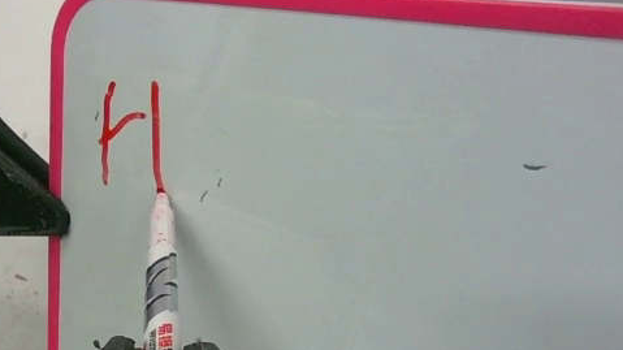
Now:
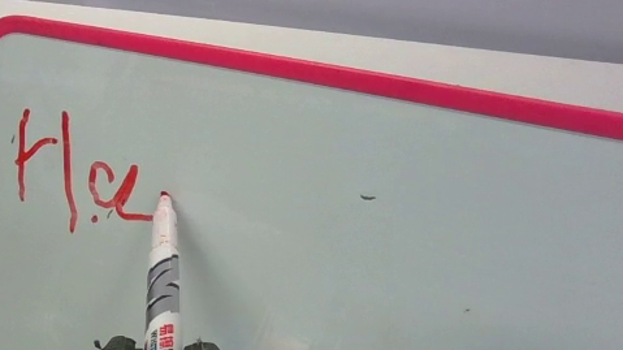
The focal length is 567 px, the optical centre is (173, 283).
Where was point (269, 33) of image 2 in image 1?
hidden
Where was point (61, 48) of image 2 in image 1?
[152, 9]
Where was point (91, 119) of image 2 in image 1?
[185, 88]
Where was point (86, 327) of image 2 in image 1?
hidden
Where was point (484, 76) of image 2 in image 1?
hidden
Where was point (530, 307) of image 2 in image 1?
out of view
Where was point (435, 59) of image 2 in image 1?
hidden
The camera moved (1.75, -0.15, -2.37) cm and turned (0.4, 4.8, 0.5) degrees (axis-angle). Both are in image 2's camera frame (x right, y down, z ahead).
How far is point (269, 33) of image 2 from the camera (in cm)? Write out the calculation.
Match in image 1: hidden, so can't triangulate
Estimated depth ≈ 56.0 cm
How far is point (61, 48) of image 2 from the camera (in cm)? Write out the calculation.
Match in image 1: (152, 9)
Lens distortion: small
Corrected for the turn = (152, 9) rotated by (-0.4, -4.8, -0.5) degrees = (102, 12)
Shift in x = 102 - 61 = 41 px
Pixels from centre = 102 - 173 = -71 px
Depth = (focal length × move right - pixels from centre × move ahead) / shift = (567 × 1.75 - (-71) × (-2.37)) / 41 = (992.25 - 168.27) / 41 = 823.98 / 41 = 20.1 cm
